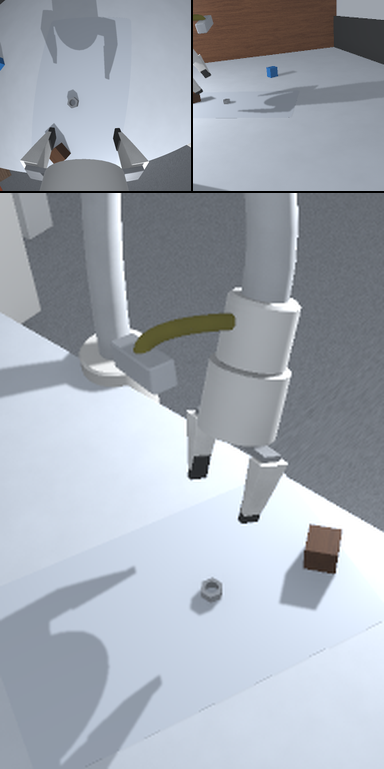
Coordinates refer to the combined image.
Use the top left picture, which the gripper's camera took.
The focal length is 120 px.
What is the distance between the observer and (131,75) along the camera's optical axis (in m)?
0.213

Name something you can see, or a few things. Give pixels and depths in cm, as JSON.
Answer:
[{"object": "block", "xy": [59, 153], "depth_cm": 19.2}, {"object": "nut", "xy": [70, 102], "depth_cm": 22.3}]

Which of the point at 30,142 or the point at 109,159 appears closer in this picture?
the point at 109,159

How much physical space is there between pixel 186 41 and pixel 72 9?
0.992 feet

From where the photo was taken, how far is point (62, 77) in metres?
0.233

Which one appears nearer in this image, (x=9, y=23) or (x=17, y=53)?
(x=17, y=53)

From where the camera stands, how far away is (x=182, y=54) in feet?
0.649

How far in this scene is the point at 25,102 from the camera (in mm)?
245

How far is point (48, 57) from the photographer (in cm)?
24.1

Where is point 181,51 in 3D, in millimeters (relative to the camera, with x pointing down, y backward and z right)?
(-99, -198, 197)

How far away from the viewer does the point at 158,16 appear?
0.209 m

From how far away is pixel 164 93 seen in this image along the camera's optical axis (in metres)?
0.202

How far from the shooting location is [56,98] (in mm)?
232

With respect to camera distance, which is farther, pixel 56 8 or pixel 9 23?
pixel 9 23

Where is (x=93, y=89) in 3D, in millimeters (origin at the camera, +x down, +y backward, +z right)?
(-12, -222, -3)

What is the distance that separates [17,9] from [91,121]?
489 mm

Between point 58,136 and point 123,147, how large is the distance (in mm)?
161

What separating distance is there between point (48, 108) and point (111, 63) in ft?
0.534
